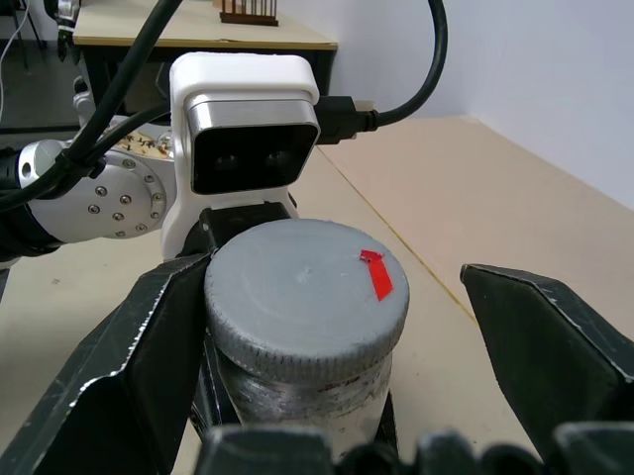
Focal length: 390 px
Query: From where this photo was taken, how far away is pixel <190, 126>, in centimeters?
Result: 11.6 cm
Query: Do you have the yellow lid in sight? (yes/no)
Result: no
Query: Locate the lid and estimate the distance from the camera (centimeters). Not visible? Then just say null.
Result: <304, 289>, 8.5 cm
